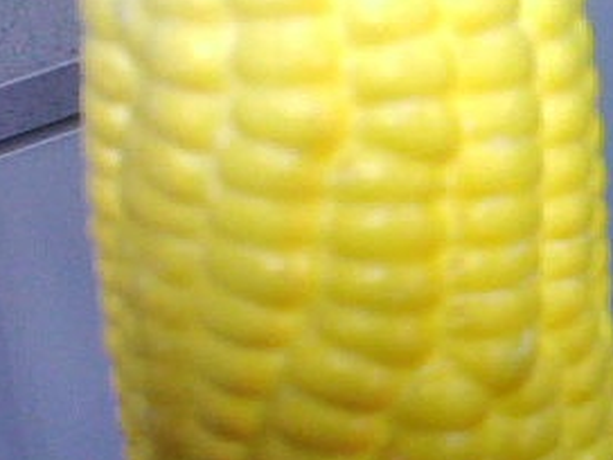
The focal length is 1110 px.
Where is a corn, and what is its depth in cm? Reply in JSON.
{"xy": [343, 125], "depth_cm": 8.1}
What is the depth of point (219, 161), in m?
0.083
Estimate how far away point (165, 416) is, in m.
0.092
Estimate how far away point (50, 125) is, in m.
0.648
